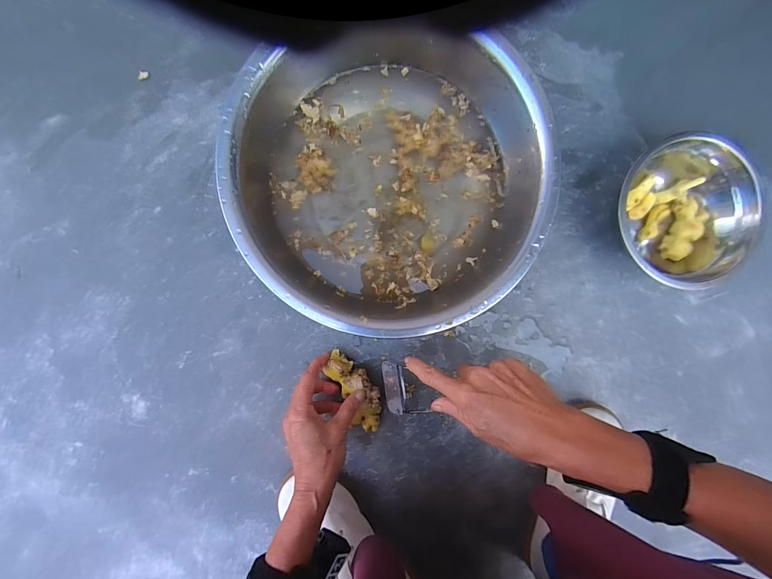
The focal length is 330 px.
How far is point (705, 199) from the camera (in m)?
0.369
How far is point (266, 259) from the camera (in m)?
0.309
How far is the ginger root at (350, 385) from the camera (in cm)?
39.4
